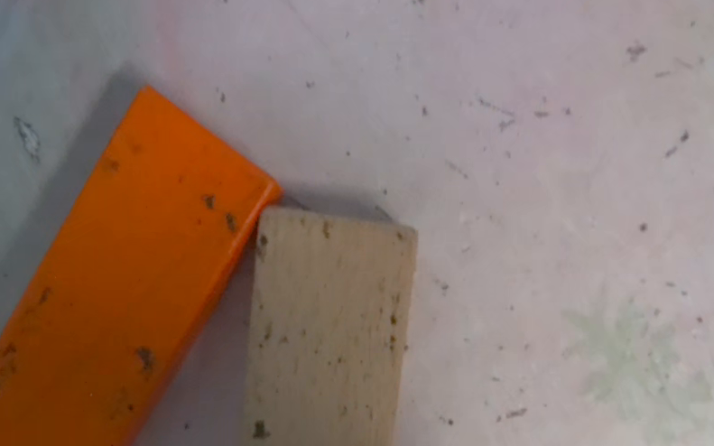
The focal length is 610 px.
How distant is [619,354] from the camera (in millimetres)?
121

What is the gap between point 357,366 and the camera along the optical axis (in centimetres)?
10.9

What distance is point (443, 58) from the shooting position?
0.125 metres

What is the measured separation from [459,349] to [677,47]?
0.223 feet

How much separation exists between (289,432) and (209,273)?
0.031 metres

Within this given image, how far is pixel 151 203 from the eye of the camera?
11.2 centimetres

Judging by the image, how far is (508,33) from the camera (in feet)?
0.411

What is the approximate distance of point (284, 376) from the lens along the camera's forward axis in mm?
109

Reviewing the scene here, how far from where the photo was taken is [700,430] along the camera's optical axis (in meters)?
0.120

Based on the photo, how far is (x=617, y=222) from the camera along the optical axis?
0.402ft

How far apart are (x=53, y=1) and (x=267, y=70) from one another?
0.042 meters

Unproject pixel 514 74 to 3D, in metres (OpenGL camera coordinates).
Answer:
(0.030, 0.025, -0.125)

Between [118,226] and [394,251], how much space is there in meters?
0.050

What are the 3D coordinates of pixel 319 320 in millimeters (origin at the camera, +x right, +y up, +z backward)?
(-7, -17, -109)

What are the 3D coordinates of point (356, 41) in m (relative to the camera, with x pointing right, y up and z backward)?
(0.000, 0.031, -0.126)

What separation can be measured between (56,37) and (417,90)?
7.0 centimetres

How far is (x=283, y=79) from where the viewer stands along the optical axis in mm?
126

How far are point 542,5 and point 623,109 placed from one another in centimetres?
2.4
